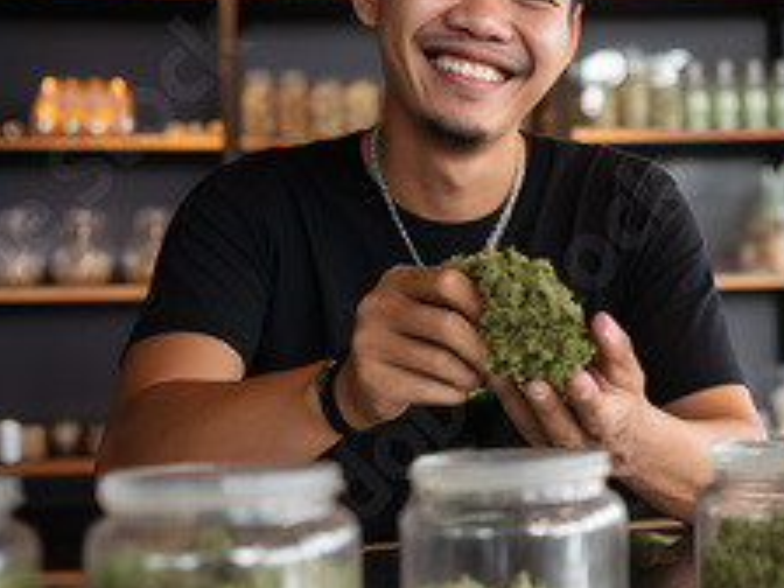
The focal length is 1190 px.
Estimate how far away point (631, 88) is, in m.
3.766
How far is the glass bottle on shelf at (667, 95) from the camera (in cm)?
377.5
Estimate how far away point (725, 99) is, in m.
3.789
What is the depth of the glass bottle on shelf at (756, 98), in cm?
381.1
